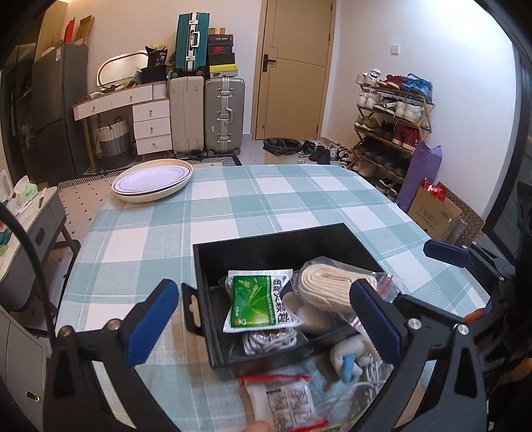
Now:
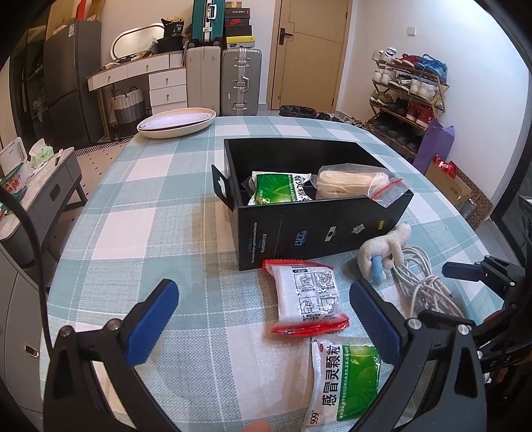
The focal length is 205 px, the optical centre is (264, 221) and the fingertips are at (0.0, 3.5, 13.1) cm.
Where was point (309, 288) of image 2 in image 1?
[282, 407]
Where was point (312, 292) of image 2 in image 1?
[285, 410]
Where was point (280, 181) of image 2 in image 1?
[257, 290]
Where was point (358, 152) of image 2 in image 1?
[345, 237]
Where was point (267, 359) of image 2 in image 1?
out of view
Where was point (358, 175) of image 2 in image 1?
[343, 284]
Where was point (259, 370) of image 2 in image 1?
out of view
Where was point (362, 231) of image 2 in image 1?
[337, 332]
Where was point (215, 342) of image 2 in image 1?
out of view
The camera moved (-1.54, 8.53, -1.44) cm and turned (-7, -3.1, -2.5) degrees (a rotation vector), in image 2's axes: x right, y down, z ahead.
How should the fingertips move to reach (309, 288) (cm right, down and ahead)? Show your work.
Match in image 1: (282, 407)
Lens distortion: too large to triangulate
Estimated depth ~ 14.1 cm
Right of the camera ~ 3.3 cm
Down from the camera ~ 4.9 cm
From the fingertips = (right, down, depth) - fingertips = (3.3, 4.9, 14.1) - (0.0, 3.5, 13.1) = (3.3, 1.4, 1.0) cm
Between the fingers? maybe
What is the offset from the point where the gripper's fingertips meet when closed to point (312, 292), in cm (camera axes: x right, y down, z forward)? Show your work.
Match in image 1: (285, 410)
Lens distortion: too large to triangulate
Estimated depth ~ 13.9 cm
Right of the camera ~ 3.4 cm
Down from the camera ~ 5.2 cm
From the fingertips = (right, down, depth) - fingertips = (3.4, 5.2, 13.9) - (0.0, 3.5, 13.1) = (3.4, 1.7, 0.8) cm
Between the fingers? no
